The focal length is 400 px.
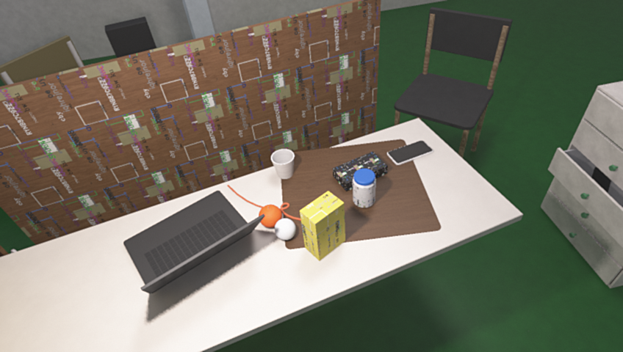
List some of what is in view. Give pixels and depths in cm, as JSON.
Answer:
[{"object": "jar", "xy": [364, 188], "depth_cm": 120.0}, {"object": "phone", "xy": [409, 152], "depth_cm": 142.4}, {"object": "box", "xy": [352, 166], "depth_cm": 135.4}, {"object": "ball", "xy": [285, 229], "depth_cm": 115.9}]

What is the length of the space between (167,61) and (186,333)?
0.908 meters

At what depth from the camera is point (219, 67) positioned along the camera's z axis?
58.87 inches

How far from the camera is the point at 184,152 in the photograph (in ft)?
5.468

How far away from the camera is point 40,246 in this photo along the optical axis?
49.59 inches

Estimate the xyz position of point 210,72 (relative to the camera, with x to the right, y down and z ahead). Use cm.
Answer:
(-37.5, -38.6, 149.3)

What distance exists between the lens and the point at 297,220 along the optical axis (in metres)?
1.252

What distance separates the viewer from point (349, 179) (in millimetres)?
1310

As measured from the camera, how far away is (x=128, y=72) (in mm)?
1379

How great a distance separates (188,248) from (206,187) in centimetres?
66.8

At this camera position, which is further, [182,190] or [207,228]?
[182,190]

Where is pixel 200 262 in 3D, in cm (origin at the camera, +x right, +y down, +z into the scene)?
(-31.9, 25.1, 116.1)

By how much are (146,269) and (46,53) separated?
1.740 metres

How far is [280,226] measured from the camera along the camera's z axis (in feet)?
3.819

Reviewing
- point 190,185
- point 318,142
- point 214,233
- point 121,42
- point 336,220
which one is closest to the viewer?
point 336,220

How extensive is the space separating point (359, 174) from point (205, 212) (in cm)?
50.7

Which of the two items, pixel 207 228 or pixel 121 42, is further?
pixel 121 42

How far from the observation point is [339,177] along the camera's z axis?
4.358 ft
